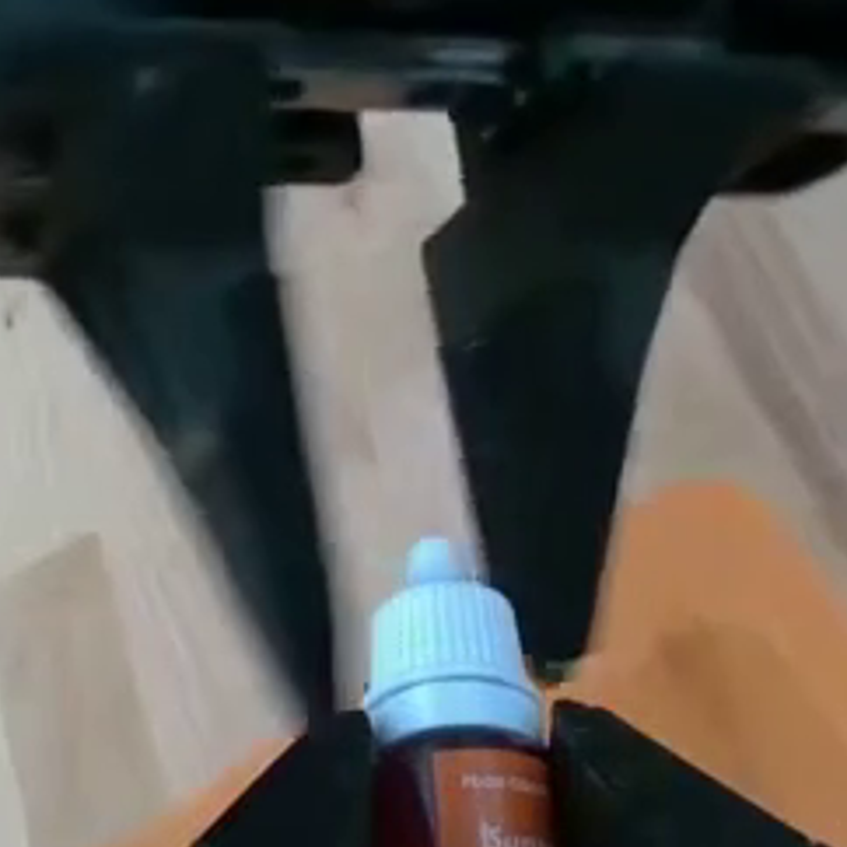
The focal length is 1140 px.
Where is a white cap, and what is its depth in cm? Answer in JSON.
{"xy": [439, 642], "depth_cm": 10.1}
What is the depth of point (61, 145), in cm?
11.3
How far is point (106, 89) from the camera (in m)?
0.111
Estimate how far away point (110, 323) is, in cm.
11.9
